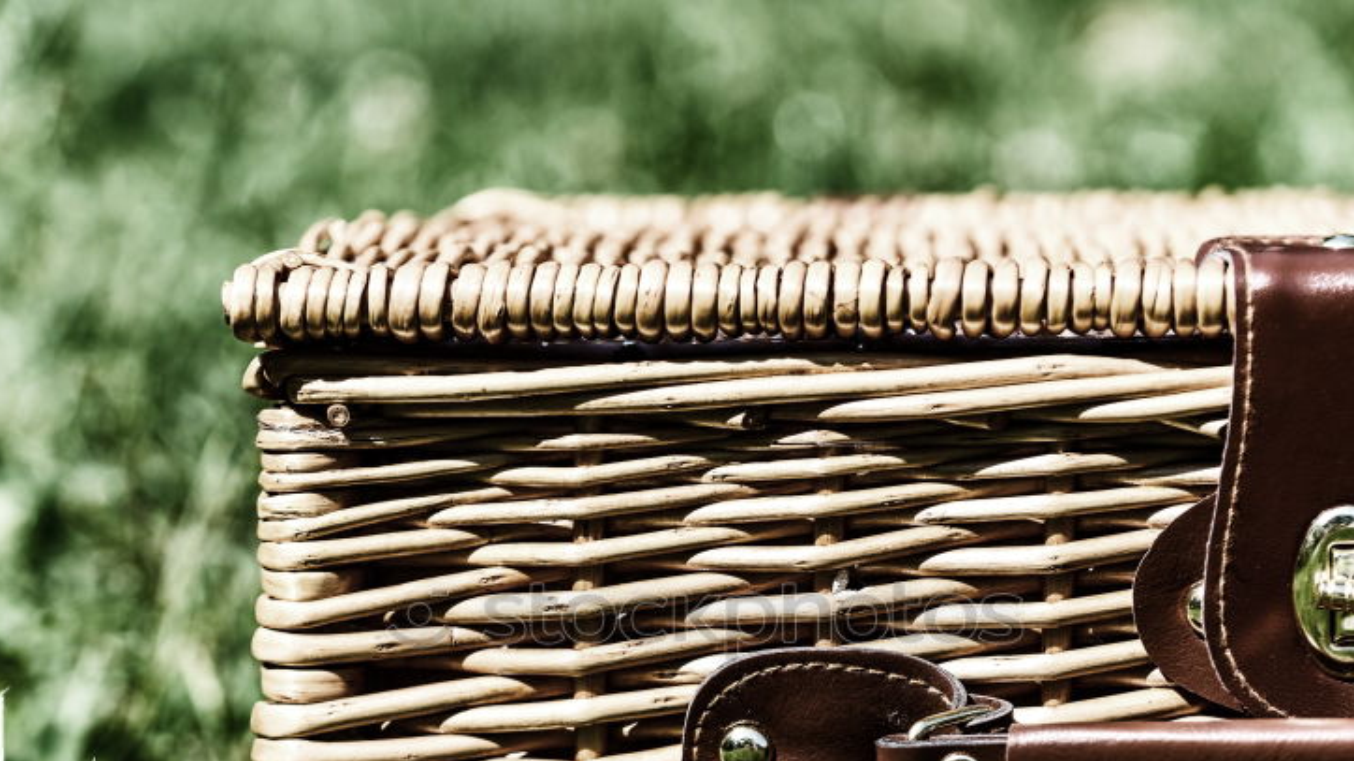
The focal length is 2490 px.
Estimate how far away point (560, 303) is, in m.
0.428
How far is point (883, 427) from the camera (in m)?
0.435
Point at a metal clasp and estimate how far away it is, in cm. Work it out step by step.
Position in the image: (1349, 589)
Edge pixels: (1347, 505), (1351, 675)
Size in the image = sqrt((1351 - 1347)^2 + (675 - 505)^2) = 170 px
Real size ≈ 2.9 cm
Distance = focal length * real size / size in the image = 2490 * 2.9 / 170 = 42.5 cm
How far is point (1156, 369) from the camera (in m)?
0.431
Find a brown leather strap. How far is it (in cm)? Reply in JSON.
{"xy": [1321, 455], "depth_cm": 42.9}
